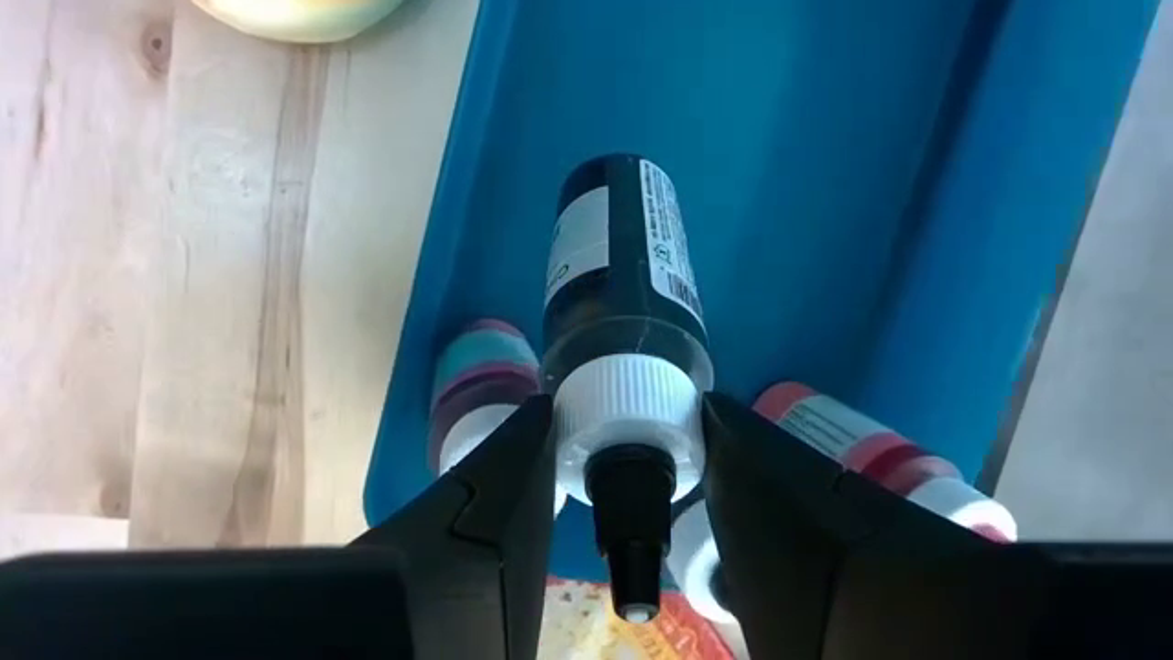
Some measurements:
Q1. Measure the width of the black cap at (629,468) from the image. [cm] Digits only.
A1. 1.1

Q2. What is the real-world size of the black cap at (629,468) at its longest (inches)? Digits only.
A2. 1.0

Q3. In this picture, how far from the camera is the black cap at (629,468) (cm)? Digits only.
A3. 9.4

